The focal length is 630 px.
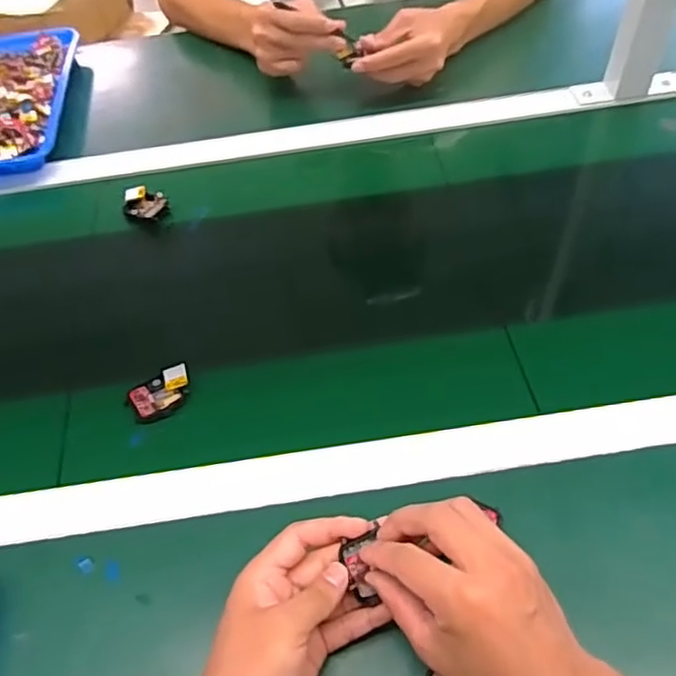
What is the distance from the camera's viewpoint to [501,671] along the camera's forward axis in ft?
0.99

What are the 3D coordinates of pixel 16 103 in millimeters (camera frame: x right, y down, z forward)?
(-383, -277, 779)

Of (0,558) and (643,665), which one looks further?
(0,558)

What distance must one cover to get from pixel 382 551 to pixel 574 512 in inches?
6.86

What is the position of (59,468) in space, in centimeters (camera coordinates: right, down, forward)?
(-22.0, 10.4, 49.2)

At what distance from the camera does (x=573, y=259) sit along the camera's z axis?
0.91 metres

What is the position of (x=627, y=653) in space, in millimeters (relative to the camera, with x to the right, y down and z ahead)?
(182, 200, 385)

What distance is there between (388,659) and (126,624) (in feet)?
0.59

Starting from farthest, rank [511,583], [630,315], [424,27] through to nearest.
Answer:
[424,27] > [630,315] > [511,583]

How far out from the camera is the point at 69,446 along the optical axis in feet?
1.65

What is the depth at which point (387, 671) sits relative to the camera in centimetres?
38.1

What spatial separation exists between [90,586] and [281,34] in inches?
23.98

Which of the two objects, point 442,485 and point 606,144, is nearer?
point 442,485

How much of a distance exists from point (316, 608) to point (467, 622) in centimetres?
9.4

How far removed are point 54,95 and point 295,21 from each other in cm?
31.1

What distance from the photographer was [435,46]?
0.74m

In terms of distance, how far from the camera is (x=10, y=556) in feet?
1.42

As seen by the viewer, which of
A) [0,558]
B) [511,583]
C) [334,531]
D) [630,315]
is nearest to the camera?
[511,583]

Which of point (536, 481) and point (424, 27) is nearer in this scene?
point (536, 481)

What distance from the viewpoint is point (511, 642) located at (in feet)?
0.98

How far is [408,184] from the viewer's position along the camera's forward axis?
1067 mm

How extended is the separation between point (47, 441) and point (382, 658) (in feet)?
1.03

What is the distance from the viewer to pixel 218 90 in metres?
0.85
